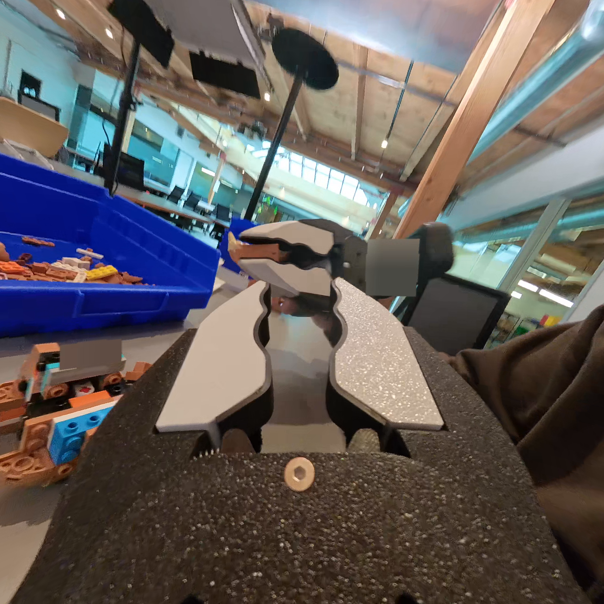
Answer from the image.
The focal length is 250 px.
[request] How far apart are the spot at column 41, row 457 and the spot at column 539, row 117 in real space, point to point?
[reply] Around 15.4 feet.
[request] Could you tell me how far apart the spot at column 187, row 5 and the spot at column 580, row 89 really are?
[reply] I'd say 12.6 feet.
[request] Let me know the depth of the spot at column 279, row 6.
[reply] Close to 6.1 feet.
[request] How far does the camera sit from the spot at column 492, row 6?
[reply] Its depth is about 5.2 feet.
